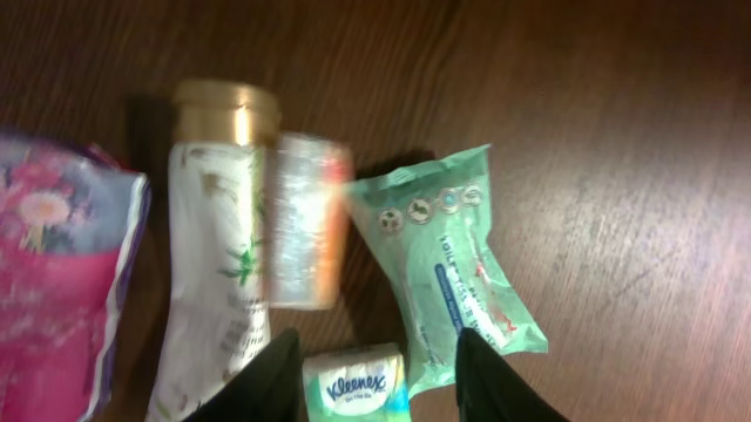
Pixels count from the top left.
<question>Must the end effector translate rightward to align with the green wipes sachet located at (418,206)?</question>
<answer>yes</answer>
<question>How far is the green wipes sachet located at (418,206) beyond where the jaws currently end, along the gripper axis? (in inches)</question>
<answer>about 3.6 inches</answer>
